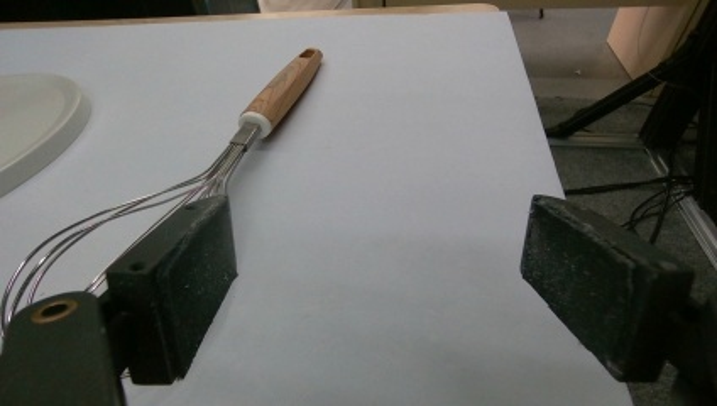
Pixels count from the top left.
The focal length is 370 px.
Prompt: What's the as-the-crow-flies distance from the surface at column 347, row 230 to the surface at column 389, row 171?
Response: Roughly 1.8 in.

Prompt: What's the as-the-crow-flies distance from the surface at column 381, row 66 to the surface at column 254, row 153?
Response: Roughly 5.1 in.

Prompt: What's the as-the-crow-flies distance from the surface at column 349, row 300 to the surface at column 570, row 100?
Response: Roughly 63.7 in.

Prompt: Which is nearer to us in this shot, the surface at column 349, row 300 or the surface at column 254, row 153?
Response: The surface at column 349, row 300.

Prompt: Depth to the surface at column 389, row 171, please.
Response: Roughly 7.7 in.

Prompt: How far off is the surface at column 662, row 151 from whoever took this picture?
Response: Roughly 45.0 in.

